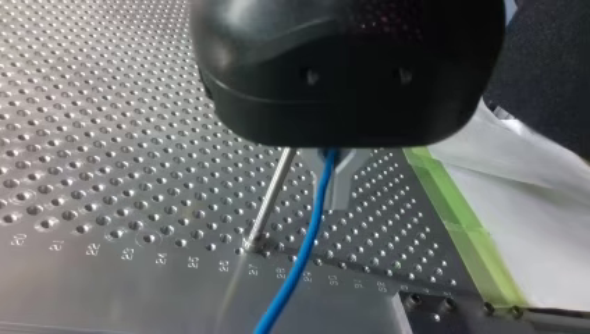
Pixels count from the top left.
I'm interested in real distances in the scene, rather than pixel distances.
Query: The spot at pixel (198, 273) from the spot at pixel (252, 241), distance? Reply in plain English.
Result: The distance from the spot at pixel (198, 273) to the spot at pixel (252, 241) is 4.5 cm.
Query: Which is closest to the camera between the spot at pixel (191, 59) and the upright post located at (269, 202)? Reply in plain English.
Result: In the comparison between the spot at pixel (191, 59) and the upright post located at (269, 202), the closer to the camera is the upright post located at (269, 202).
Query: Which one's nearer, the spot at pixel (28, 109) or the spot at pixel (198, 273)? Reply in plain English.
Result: Between the spot at pixel (198, 273) and the spot at pixel (28, 109), the nearer to the camera turns out to be the spot at pixel (198, 273).
